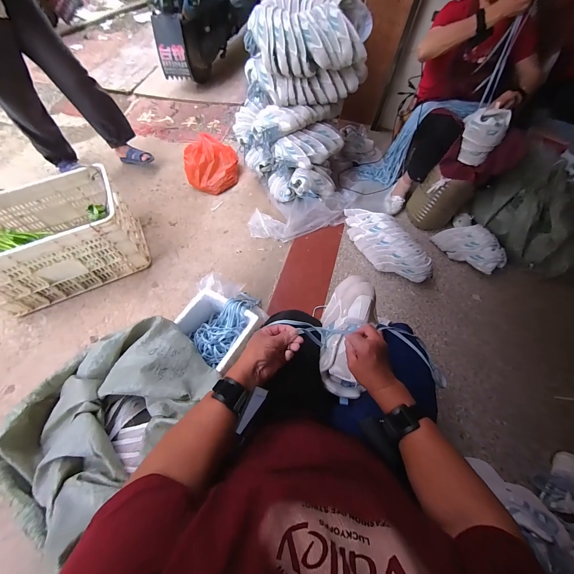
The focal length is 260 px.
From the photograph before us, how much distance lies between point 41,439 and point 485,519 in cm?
101.7

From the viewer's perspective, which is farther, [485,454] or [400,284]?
[400,284]

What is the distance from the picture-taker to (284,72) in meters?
1.044

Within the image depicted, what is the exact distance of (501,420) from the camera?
0.837 meters

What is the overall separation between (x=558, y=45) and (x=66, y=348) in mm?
2539

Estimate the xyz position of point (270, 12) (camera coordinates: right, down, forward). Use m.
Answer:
(-0.062, -1.014, 0.954)

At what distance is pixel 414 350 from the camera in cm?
53.8

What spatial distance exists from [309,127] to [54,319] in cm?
138.5

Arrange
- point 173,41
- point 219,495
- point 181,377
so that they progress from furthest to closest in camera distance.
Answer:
point 173,41, point 181,377, point 219,495

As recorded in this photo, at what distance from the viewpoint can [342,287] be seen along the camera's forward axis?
0.598 meters

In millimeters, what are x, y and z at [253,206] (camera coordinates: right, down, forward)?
(-179, -426, 1376)

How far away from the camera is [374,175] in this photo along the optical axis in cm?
144.3

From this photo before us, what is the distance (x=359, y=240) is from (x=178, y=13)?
1.892 meters

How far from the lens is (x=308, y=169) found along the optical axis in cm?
118.5

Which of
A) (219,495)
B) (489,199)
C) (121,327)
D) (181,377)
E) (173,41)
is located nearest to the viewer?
(219,495)

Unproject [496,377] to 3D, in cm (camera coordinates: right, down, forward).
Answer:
(72.3, 31.2, 89.1)

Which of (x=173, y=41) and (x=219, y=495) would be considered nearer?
(x=219, y=495)

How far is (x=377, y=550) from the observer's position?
9.20 inches

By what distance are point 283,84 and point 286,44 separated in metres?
0.123

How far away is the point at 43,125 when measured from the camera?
1305mm

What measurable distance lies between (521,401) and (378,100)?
165.0cm

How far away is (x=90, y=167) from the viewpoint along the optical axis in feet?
3.620

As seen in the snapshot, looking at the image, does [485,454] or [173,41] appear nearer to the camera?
[485,454]
